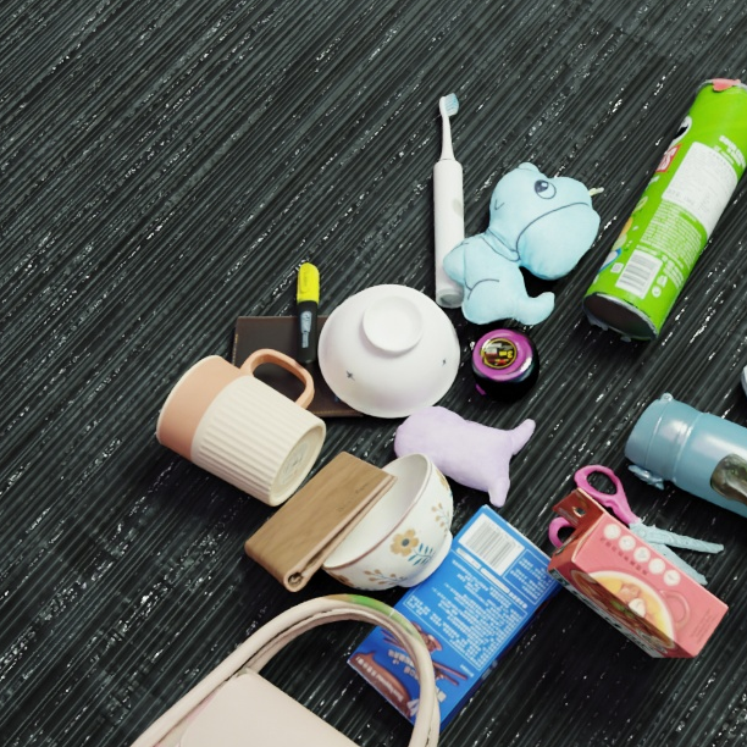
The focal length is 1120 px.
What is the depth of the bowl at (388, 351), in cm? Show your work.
Endpoints: (317, 351), (460, 351)
True span ≈ 11.7 cm
Apparent span = 460 - 317 = 143 px
Distance from the camera = focal length * true span / apparent span = 1120 * 11.7 / 143 = 91.6 cm
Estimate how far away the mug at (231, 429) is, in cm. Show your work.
Endpoints: (179, 379), (319, 456)
True span ≈ 12.9 cm
Apparent span = sqrt((319 - 179)^2 + (456 - 379)^2) = 160 px
Distance from the camera = focal length * true span / apparent span = 1120 * 12.9 / 160 = 90.3 cm
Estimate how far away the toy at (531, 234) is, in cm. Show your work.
Endpoints: (564, 177), (475, 324)
True span ≈ 14.7 cm
Apparent span = sqrt((564 - 475)^2 + (324 - 177)^2) = 172 px
Distance from the camera = focal length * true span / apparent span = 1120 * 14.7 / 172 = 95.7 cm
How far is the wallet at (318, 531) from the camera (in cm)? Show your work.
Endpoints: (363, 461), (267, 572)
True span ≈ 11.3 cm
Apparent span = sqrt((363 - 267)^2 + (572 - 461)^2) = 147 px
Distance from the camera = focal length * true span / apparent span = 1120 * 11.3 / 147 = 86.1 cm
